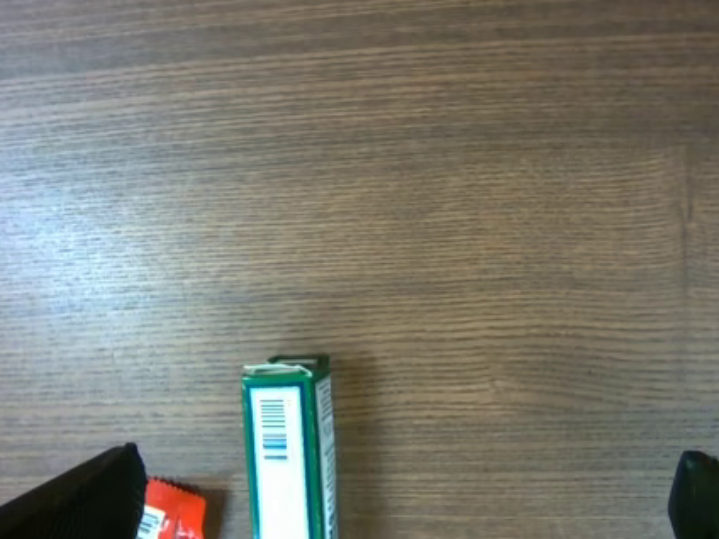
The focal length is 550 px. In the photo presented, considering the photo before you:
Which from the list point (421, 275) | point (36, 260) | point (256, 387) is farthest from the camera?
point (36, 260)

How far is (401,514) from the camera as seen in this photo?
0.720ft

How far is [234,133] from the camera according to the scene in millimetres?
230

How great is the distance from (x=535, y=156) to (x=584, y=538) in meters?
0.153

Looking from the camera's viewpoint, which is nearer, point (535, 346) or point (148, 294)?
point (535, 346)

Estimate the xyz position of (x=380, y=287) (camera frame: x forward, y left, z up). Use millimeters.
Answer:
(221, -9, -7)

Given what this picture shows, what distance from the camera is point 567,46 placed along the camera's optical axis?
0.211 m

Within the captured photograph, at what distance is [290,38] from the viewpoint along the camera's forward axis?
8.95 inches

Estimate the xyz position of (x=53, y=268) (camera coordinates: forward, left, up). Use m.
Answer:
(0.241, 0.128, 0.000)

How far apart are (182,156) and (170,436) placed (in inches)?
4.56

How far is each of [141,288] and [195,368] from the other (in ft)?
0.132

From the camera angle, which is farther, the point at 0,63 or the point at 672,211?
the point at 0,63

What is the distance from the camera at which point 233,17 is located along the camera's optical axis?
231 mm

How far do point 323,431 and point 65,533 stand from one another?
0.128 metres

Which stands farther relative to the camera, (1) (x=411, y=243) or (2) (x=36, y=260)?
(2) (x=36, y=260)

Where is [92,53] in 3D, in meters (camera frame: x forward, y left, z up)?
(0.240, 0.111, 0.090)

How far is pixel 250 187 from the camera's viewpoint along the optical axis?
22.9cm

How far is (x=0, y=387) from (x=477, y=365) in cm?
20.1

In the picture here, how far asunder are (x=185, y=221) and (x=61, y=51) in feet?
0.295

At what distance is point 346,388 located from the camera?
0.223 metres

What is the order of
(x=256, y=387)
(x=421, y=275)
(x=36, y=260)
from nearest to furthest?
1. (x=256, y=387)
2. (x=421, y=275)
3. (x=36, y=260)

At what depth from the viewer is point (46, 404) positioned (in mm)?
241

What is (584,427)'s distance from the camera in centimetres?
20.9
